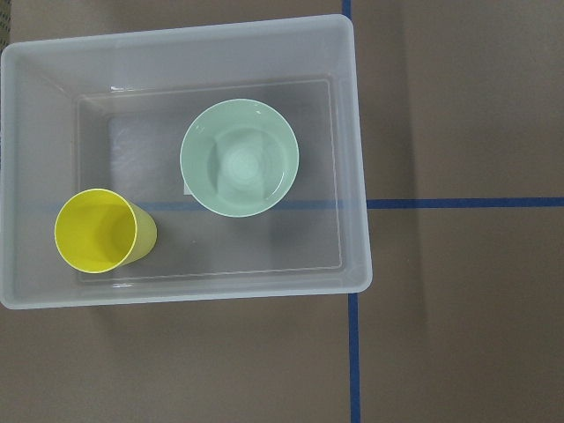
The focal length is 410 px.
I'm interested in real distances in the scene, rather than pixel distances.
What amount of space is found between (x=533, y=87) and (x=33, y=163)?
0.528m

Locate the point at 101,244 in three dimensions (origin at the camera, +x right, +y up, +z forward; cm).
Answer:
(-18.9, -3.2, 42.9)

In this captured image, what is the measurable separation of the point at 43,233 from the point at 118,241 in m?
0.072

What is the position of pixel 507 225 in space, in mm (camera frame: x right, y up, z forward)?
(237, -12, 432)

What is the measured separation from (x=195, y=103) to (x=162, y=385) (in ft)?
1.017

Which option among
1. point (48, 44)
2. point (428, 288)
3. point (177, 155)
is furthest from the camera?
point (177, 155)

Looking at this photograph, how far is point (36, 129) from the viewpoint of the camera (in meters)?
0.409

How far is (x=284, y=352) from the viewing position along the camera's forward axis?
0.431 m

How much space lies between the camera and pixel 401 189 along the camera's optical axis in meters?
0.442

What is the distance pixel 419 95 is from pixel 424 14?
95 millimetres

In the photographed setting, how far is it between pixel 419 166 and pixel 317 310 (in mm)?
189

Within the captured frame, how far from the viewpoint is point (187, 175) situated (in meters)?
0.417

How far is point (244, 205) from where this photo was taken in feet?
1.469

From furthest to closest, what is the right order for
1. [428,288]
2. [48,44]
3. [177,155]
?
[177,155] → [428,288] → [48,44]

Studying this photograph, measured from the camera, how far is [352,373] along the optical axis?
16.76 inches

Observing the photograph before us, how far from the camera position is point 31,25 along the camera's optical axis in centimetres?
48.3

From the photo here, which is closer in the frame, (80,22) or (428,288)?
(428,288)

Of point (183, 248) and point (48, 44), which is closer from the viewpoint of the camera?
point (48, 44)

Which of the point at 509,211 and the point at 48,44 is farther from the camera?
the point at 509,211

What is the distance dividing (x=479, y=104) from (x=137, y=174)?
1.264ft

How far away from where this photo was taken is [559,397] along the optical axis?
413mm

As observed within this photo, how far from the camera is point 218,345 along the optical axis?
0.435 m

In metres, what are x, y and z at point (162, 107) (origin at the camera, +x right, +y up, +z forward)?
(-0.136, 0.120, 0.465)
